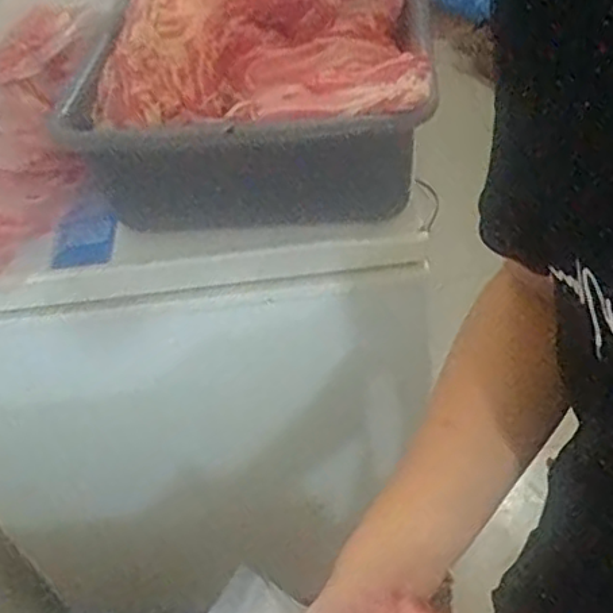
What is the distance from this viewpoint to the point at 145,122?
0.752 meters

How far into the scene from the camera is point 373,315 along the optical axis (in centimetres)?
81.3

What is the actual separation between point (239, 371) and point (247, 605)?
486mm

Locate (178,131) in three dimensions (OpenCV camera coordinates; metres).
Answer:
(-0.122, -0.168, 0.748)

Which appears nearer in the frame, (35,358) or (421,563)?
(421,563)

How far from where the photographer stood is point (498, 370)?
504 mm

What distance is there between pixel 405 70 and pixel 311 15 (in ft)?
0.482

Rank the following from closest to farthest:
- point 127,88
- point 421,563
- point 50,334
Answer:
point 421,563 → point 127,88 → point 50,334

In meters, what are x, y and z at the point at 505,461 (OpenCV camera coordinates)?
(0.128, 0.099, 0.491)

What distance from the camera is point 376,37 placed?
0.799 m

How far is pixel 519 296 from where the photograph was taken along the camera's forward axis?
518 millimetres

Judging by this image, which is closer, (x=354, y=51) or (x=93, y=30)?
(x=354, y=51)

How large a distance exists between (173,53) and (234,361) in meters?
0.355

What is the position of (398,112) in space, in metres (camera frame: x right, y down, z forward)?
(0.083, -0.174, 0.686)

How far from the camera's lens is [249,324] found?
869mm

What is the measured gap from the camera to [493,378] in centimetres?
50.3

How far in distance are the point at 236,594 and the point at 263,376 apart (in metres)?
0.487

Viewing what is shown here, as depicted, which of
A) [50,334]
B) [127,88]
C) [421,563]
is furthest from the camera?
[50,334]

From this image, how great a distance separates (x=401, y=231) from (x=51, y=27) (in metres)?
0.427

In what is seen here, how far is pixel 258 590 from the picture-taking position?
0.470 m

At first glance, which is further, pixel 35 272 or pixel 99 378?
pixel 99 378

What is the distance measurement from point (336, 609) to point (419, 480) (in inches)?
3.69

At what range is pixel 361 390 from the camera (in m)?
0.933
